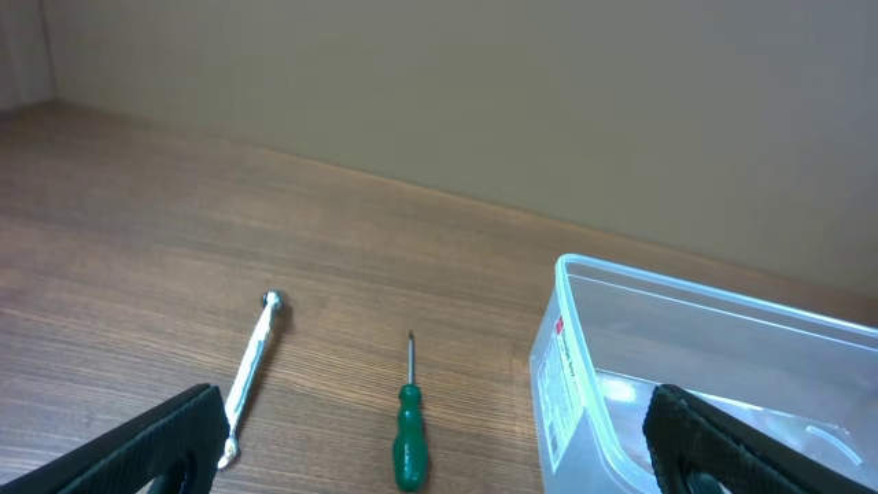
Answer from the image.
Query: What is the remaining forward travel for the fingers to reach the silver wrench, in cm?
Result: around 21.2 cm
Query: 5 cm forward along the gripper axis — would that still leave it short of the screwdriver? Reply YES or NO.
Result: YES
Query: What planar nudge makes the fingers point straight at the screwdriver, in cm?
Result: 1.8 cm left, then 14.7 cm down
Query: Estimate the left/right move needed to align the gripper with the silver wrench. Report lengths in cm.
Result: 12.7 cm left
